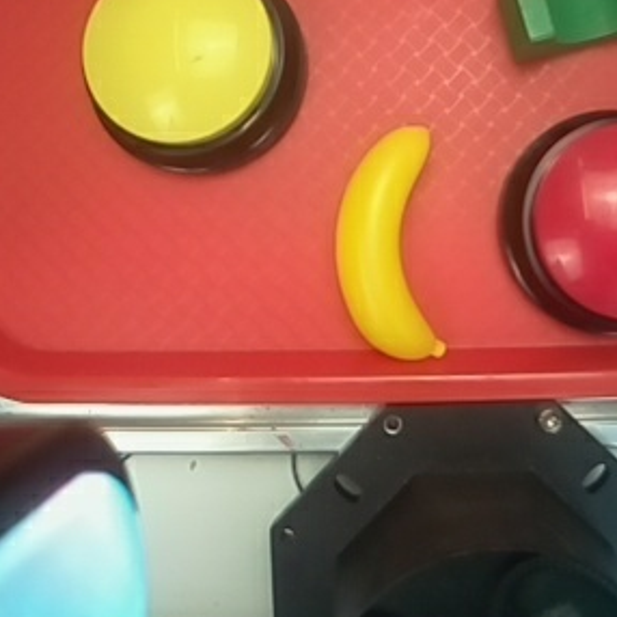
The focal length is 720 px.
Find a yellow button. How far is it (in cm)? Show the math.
Position in the image: (180, 29)
Edges: (85, 50), (275, 50)
Apparent size = 275 - 85 = 190 px
Real size ≈ 6.9 cm
Distance = focal length * real size / apparent size = 720 * 6.9 / 190 = 26.1 cm
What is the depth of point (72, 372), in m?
0.27
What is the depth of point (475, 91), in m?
0.29
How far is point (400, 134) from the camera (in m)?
0.27
